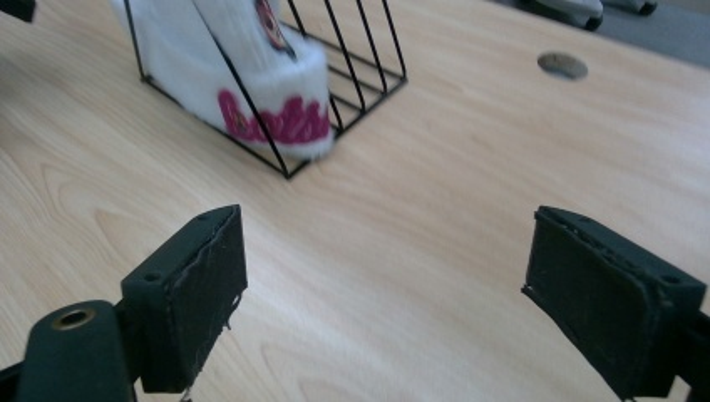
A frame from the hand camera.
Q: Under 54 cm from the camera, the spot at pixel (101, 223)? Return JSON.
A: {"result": true}
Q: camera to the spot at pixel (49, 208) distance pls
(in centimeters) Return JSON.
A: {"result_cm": 24.6}
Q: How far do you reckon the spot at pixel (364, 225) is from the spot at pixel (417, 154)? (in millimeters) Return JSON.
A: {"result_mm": 79}
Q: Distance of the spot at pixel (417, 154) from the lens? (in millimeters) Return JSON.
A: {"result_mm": 286}
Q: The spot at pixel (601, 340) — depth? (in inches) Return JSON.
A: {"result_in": 2.8}
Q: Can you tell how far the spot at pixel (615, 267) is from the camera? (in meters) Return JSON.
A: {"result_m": 0.068}
